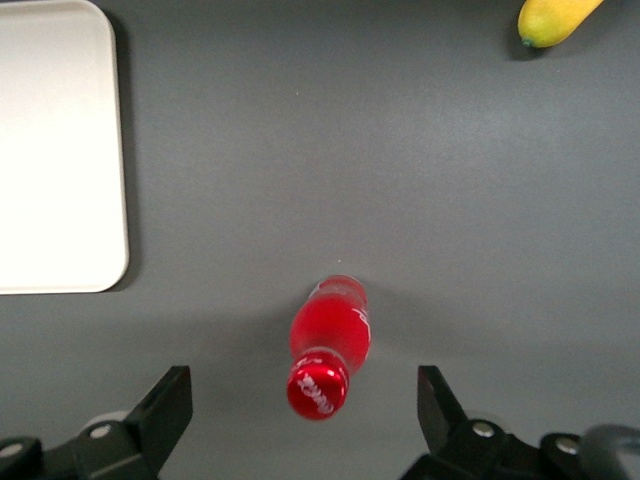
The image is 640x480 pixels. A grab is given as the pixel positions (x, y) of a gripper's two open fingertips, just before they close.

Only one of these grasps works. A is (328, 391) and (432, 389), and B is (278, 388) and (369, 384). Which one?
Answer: B

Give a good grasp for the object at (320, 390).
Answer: [[273, 356], [370, 373]]

